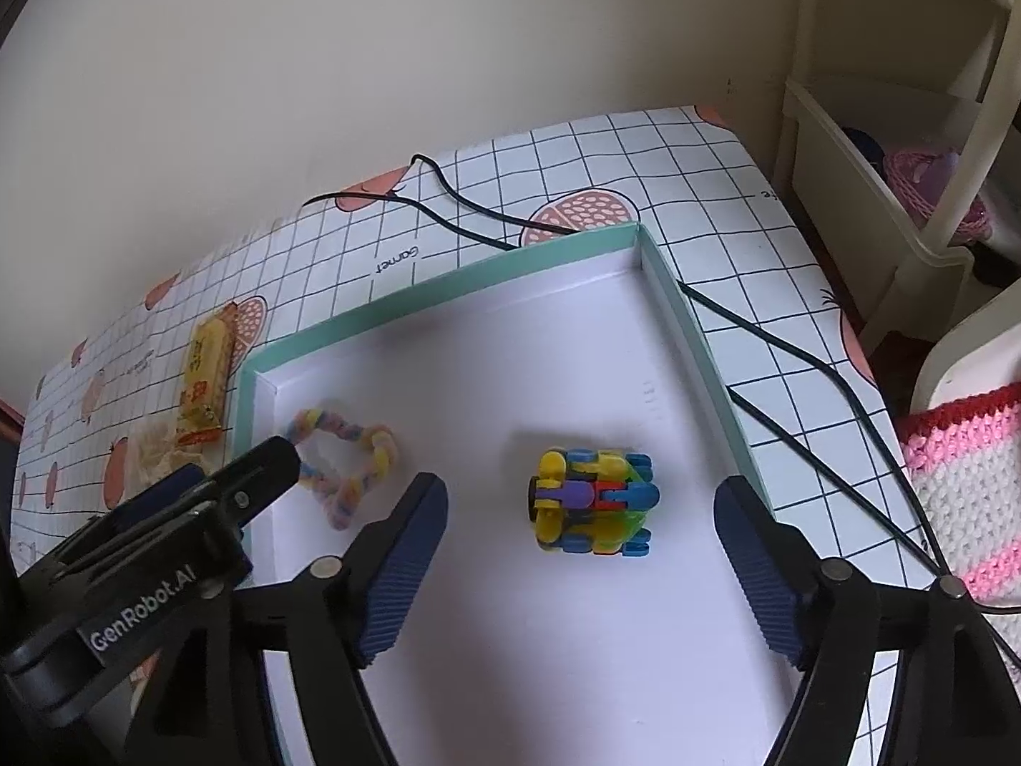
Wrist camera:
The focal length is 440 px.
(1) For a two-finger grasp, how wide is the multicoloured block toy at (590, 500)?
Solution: 0.041 m
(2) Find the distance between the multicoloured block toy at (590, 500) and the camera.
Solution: 0.133 m
